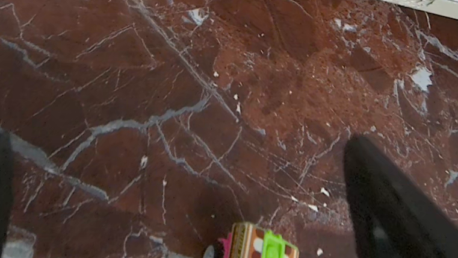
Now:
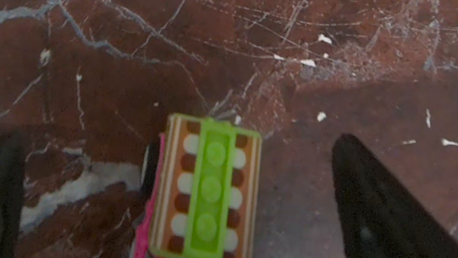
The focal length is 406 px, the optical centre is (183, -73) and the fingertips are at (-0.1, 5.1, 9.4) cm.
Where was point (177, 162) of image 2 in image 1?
[250, 255]
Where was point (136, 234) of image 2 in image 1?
out of view
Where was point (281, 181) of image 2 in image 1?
out of view
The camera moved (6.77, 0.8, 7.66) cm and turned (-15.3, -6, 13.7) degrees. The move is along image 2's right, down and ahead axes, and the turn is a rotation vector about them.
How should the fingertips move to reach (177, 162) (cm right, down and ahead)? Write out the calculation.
In image 1: (250, 255)
Lens distortion: small
Corrected for the turn = (250, 255) rotated by (15.3, 6, -13.7) degrees = (336, 86)
Parallax in x = 336 − 177 = 159 px
Pixels from centre = 336 − 183 = 153 px
Depth = (focal length × move right − pixels from centre × move ahead) ÷ parallax = (406 × 6.77 − 153 × 7.66) ÷ 159 = (2748.62 − 1171.98) ÷ 159 = 1576.64 ÷ 159 = 9.9 cm
Right of the camera ≈ -0.1 cm
Down from the camera ≈ 5.4 cm
Offset = (right, down, depth) − fingertips = (-0.1, 5.4, 9.9) − (-0.1, 5.1, 9.4) = (0.0, 0.3, 0.5) cm
Between the fingers? yes
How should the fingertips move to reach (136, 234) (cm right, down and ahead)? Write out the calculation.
In image 1: out of view, so can't triangulate
Depth ≈ 11.5 cm
Right of the camera ≈ -1.3 cm
Down from the camera ≈ 8.1 cm
Offset = (right, down, depth) − fingertips = (-1.3, 8.1, 11.5) − (-0.1, 5.1, 9.4) = (-1.2, 3.0, 2.1) cm
Between the fingers? no
